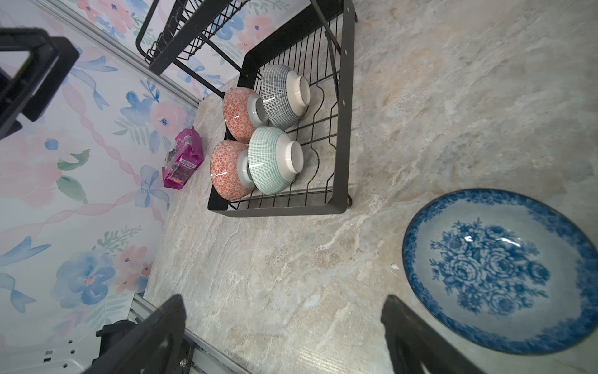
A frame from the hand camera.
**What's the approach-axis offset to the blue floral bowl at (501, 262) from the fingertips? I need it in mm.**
~87 mm

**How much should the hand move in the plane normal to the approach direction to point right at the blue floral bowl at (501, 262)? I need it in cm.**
right: 20.3 cm, down: 6.0 cm

